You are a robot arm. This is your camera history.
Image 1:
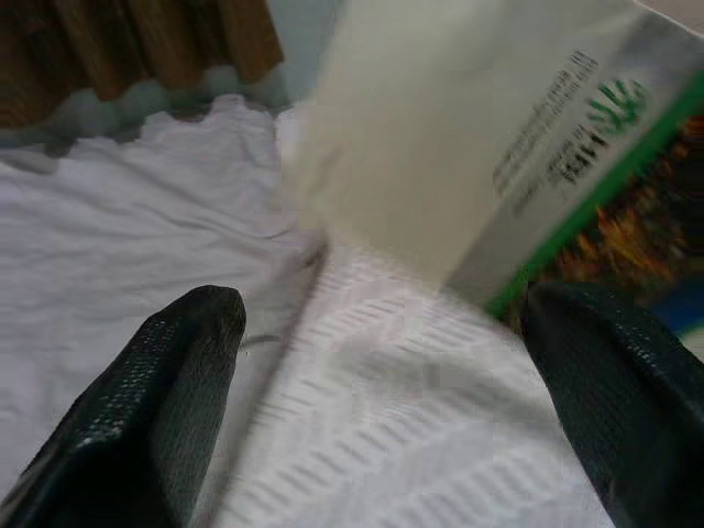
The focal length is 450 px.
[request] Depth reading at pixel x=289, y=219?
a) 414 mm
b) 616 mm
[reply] b
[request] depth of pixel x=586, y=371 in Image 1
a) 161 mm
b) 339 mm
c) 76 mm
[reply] c
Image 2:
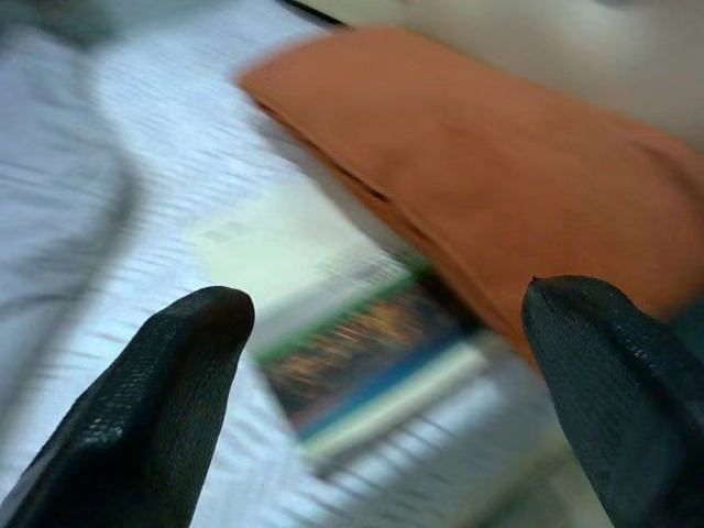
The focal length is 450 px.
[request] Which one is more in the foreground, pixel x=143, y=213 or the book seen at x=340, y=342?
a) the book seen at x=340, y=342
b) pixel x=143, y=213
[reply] a
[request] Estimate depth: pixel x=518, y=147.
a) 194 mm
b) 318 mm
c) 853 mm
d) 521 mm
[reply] b
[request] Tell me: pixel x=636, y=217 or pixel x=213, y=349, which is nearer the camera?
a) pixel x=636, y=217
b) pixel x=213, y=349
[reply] b
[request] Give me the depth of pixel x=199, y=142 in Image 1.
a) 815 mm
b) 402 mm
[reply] a
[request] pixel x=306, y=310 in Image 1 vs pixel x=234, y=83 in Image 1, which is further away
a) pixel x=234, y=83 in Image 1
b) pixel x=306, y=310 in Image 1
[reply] a
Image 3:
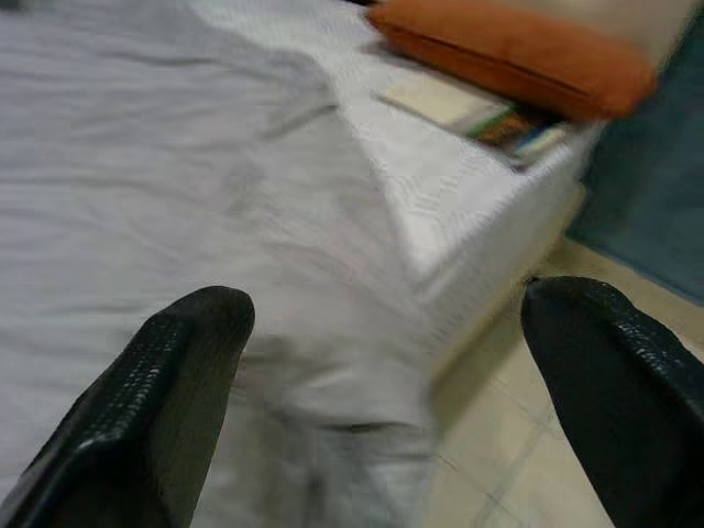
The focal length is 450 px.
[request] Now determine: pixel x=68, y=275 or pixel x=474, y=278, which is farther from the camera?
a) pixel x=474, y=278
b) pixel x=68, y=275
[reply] a
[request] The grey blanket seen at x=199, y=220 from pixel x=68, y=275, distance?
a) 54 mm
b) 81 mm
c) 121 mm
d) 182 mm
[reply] c
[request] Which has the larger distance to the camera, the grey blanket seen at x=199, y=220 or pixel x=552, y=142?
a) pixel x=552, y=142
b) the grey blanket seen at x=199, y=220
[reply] a
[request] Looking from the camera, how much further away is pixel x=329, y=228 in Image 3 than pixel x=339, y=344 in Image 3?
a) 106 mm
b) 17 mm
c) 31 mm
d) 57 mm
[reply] a
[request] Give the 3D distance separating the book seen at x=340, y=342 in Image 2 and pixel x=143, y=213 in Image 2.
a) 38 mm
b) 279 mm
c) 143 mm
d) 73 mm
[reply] b
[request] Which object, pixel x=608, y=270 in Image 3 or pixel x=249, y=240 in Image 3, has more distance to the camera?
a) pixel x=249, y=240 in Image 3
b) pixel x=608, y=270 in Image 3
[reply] b
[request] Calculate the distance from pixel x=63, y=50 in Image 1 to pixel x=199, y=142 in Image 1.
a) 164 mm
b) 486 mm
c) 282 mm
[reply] c
